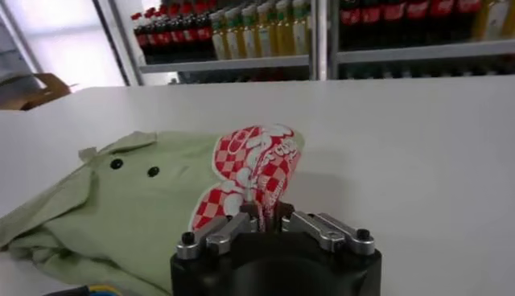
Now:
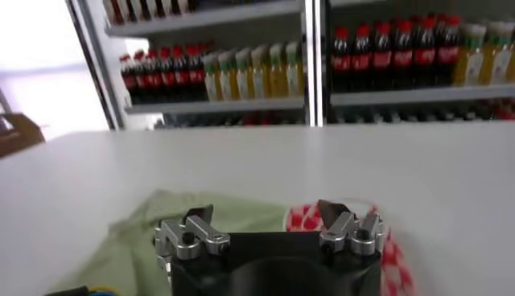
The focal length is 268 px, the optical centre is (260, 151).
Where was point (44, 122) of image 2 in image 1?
[74, 82]
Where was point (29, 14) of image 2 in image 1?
out of view
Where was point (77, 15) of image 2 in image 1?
out of view
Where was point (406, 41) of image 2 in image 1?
out of view
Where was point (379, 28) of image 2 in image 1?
out of view
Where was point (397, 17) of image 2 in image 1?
out of view
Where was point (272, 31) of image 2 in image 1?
out of view
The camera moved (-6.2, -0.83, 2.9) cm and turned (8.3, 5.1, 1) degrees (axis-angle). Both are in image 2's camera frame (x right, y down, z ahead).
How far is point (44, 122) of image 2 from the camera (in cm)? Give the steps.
Same point in image 1: (74, 82)
Lens distortion: small
With the camera's turn undone = (74, 82) rotated by (-8.3, -5.1, -1) degrees = (41, 122)
Disparity in x = 41 − 44 = -3 px, too small to triangulate
Depth ≈ 240.0 cm
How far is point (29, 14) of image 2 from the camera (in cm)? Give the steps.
Same point in image 1: out of view, so can't triangulate
Depth ≈ 194.7 cm
